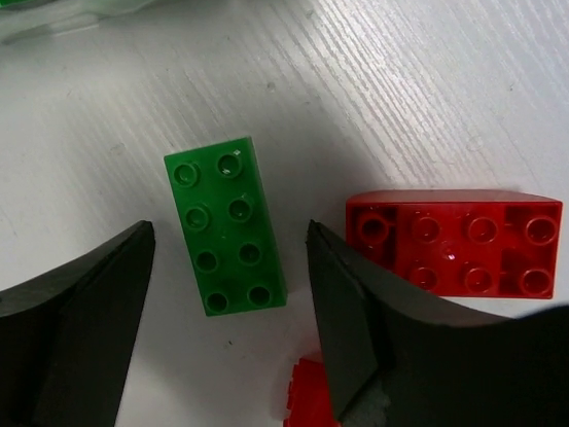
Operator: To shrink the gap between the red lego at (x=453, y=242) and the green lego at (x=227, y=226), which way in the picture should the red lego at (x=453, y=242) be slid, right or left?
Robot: left
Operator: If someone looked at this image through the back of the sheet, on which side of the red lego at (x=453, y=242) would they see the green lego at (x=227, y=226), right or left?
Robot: right
